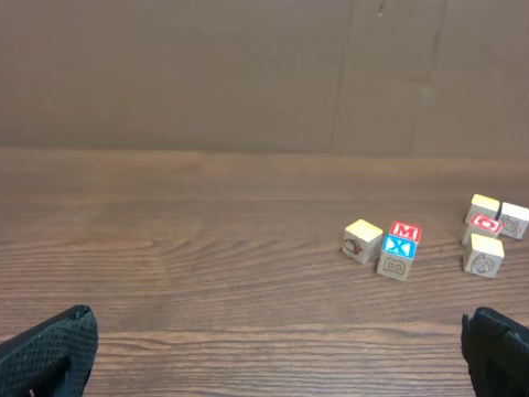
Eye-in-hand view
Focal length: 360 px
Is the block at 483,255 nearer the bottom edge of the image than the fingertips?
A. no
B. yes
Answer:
A
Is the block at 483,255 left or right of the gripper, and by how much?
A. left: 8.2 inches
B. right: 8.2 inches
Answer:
B
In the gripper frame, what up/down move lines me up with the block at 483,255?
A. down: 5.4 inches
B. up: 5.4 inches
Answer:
A
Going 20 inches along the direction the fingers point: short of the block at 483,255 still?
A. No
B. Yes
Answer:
A
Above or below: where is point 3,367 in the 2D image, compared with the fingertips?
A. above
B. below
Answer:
B
